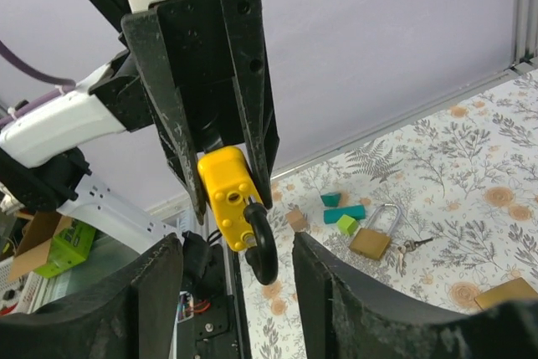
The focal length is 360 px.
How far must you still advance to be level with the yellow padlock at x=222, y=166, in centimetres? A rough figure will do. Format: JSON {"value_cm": 5}
